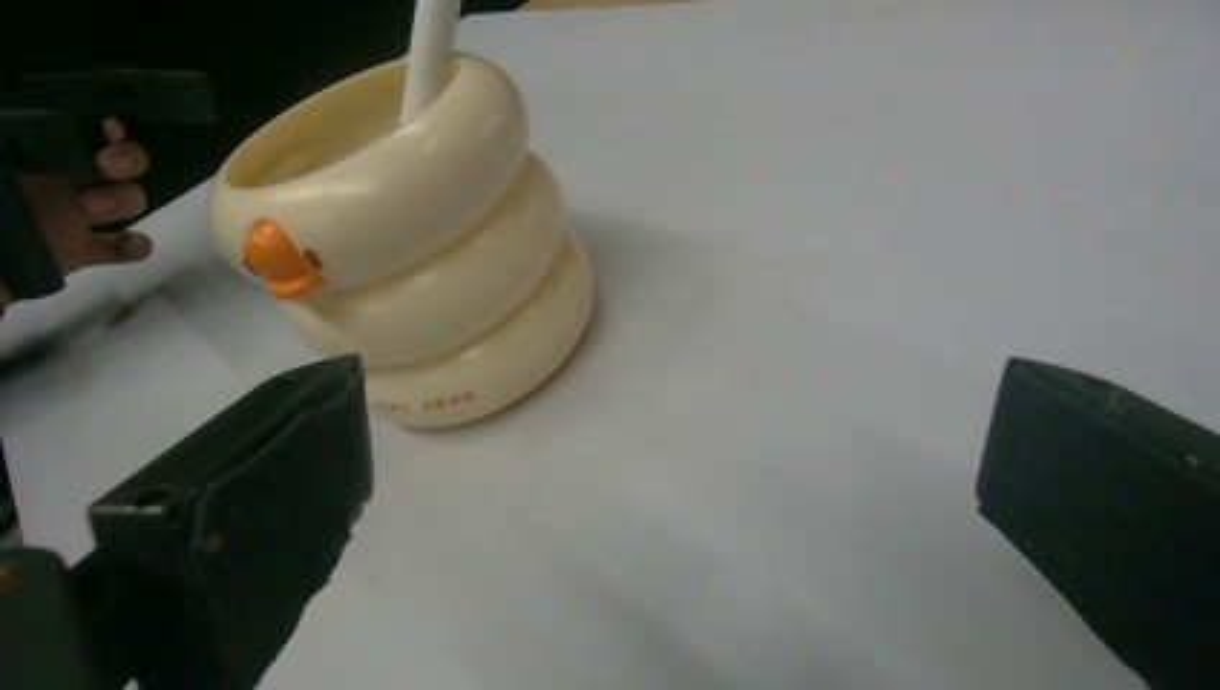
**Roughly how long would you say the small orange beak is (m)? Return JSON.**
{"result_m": 0.020}

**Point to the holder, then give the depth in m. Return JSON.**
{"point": [410, 245], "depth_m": 0.165}

